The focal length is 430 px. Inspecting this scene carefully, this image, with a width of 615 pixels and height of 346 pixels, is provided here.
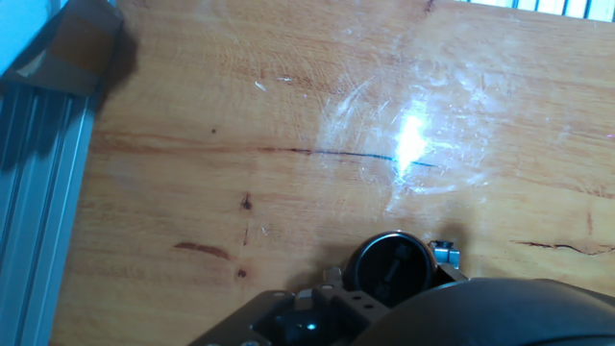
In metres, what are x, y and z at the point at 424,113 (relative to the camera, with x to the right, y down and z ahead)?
(0.111, -0.061, 0.437)

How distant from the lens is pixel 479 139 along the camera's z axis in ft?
1.407

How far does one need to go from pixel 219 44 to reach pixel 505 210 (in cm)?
34.1

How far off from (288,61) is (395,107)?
0.400ft

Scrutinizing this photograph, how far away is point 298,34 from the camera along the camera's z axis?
45.9cm

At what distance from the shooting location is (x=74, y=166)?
1.614 ft

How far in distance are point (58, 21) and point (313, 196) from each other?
0.271 metres

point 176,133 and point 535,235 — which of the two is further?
point 176,133

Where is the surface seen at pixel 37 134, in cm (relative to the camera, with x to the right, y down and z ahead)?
(-31.6, -4.7, 50.0)

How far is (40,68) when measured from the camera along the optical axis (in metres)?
0.408

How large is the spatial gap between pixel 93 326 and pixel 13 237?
0.140 m

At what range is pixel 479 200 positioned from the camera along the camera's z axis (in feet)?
1.402

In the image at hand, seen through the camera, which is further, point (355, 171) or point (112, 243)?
point (112, 243)

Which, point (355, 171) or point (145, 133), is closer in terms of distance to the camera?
point (355, 171)

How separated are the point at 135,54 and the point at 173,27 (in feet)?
0.170

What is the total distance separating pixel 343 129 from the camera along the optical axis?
449 millimetres

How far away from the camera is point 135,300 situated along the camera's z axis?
18.74 inches

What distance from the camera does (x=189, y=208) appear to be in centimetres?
47.1

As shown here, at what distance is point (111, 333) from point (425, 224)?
1.173 ft

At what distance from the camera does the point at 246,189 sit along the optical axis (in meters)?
0.462

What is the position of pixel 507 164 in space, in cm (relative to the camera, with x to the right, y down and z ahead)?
(18.9, -1.0, 42.4)
